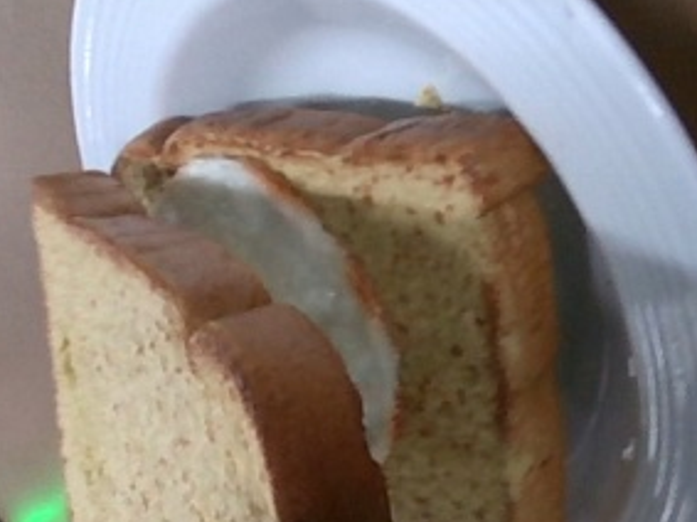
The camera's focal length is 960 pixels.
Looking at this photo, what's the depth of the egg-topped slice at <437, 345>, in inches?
8 inches

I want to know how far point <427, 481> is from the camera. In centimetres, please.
22 centimetres

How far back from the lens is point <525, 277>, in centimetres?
18 centimetres

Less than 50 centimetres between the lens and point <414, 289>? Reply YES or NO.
YES

